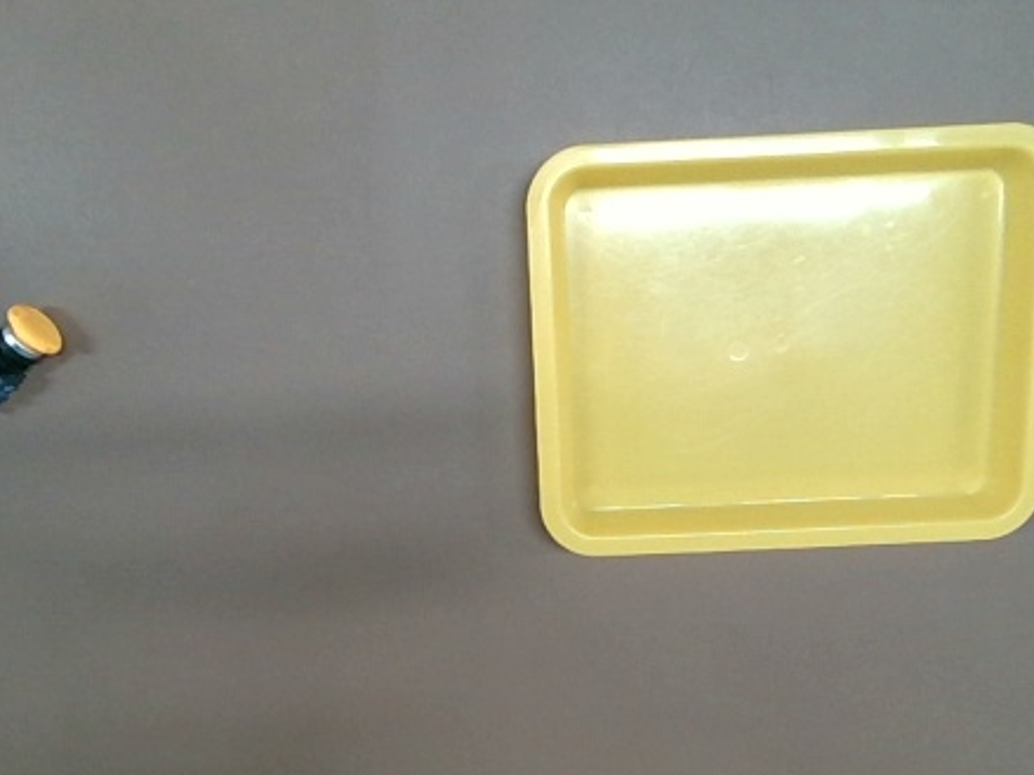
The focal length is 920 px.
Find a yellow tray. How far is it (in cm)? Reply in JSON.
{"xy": [566, 352], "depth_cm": 60.5}
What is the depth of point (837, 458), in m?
0.623
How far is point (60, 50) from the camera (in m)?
0.578
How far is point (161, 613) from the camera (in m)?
0.662
